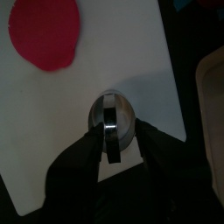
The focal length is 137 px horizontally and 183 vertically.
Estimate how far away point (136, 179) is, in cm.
20.2
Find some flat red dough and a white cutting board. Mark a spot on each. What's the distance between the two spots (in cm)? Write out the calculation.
Flat red dough: pixel (42, 33), depth ≈ 17.0 cm
White cutting board: pixel (132, 52), depth ≈ 17.9 cm
Gap across the image ≈ 11.5 cm
Depth gap = 17.9 - 17.0 = 0.9 cm
Distance = sqrt(gap across the image^2 + depth gap^2) = sqrt(11.5^2 + 0.9^2) = 11.5 cm
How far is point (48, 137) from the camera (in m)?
0.196
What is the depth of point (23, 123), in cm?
19.3
